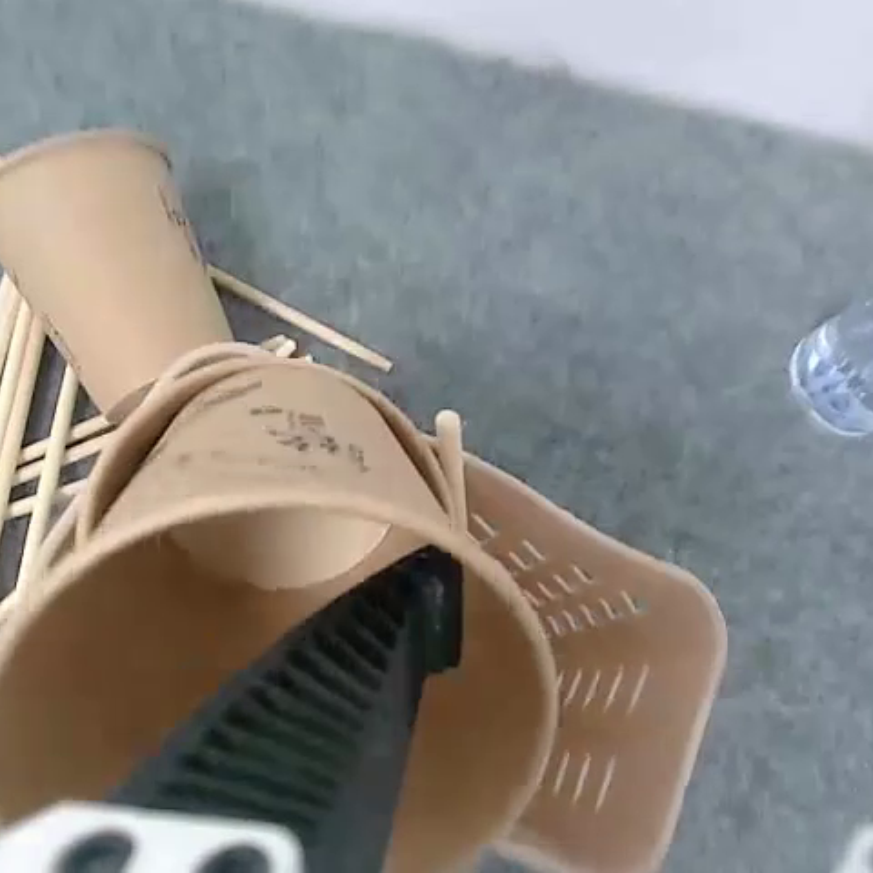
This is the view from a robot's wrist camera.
How far does the camera sit from the paper cup seen at (79, 213) in inches? Return JSON.
Answer:
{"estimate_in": 11.8}
Is the width of the paper cup seen at (79, 213) above 1.4 inches? Return JSON.
Answer:
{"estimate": true}
